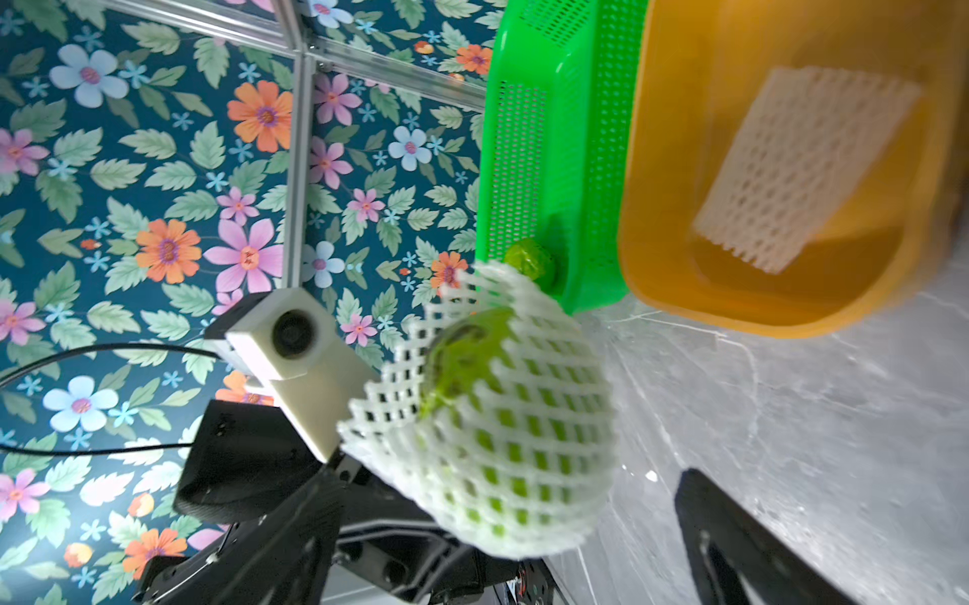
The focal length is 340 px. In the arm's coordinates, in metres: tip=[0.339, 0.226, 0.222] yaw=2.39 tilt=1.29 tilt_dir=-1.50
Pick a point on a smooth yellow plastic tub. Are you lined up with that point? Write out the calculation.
Smooth yellow plastic tub: at (714, 45)
Where the gripper would land, going straight down: (562, 481)
Gap right in the image: about -0.036 m (measured parallel to the ground, though from here the point appears right of the landing spot)
Gap up in the image: about 0.266 m
Image right, in the arm's axes = (cos(yaw), sin(yaw)) = (cos(2.39), sin(2.39)) = (-0.731, 0.683)
Image up, in the arm's axes = (-sin(yaw), cos(yaw)) = (-0.683, -0.731)
Move = gap right * image right + gap up * image up = -0.036 * (-0.731, 0.683) + 0.266 * (-0.683, -0.731) = (-0.155, -0.219) m
New position = tip + move = (0.339, 0.226) + (-0.155, -0.219) = (0.184, 0.007) m
Distance to move = sqrt((-0.155)^2 + (-0.219)^2) = 0.268 m
Lined up (within 0.02 m)? 0.268 >= 0.02, so no
